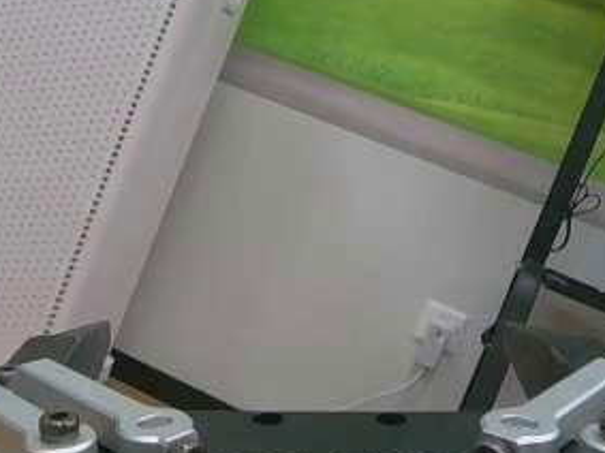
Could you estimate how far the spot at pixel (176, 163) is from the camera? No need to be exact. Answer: about 152 centimetres
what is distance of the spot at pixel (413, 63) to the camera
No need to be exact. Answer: about 169 centimetres
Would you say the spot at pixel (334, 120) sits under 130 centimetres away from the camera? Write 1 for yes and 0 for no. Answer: 0
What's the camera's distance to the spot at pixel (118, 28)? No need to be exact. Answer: about 128 centimetres
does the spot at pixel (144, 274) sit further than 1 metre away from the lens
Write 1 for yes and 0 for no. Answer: 1
